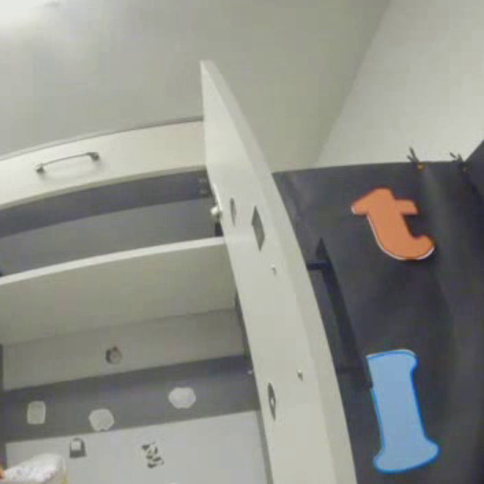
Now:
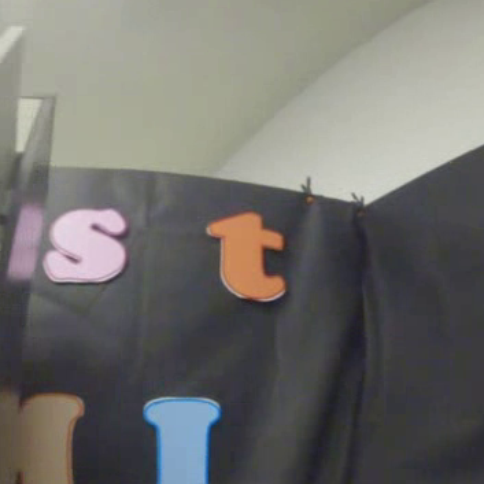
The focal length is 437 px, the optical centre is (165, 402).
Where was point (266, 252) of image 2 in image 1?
[407, 218]
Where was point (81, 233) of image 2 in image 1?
hidden
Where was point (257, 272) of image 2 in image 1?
[406, 236]
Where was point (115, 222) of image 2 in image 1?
hidden
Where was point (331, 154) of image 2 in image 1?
[409, 123]
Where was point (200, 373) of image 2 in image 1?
[392, 329]
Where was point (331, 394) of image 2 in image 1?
out of view
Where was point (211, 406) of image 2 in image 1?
[408, 355]
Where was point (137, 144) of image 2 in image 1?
hidden
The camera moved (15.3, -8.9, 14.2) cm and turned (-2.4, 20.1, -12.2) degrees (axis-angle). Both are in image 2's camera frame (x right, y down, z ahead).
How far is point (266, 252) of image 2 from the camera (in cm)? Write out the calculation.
Match in image 1: (407, 218)
Lens distortion: too large to triangulate
Estimated depth: about 101.6 cm
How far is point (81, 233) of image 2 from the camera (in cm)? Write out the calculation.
Match in image 1: hidden, so can't triangulate
Estimated depth: about 95.9 cm
